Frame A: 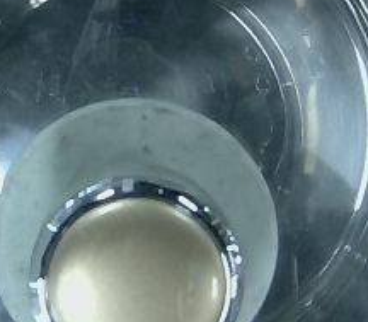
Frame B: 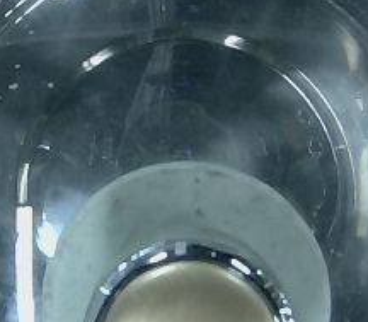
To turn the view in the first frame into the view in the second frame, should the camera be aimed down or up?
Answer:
Up
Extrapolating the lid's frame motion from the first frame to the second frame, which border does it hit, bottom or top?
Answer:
Bottom
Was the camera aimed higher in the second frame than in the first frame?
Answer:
Yes
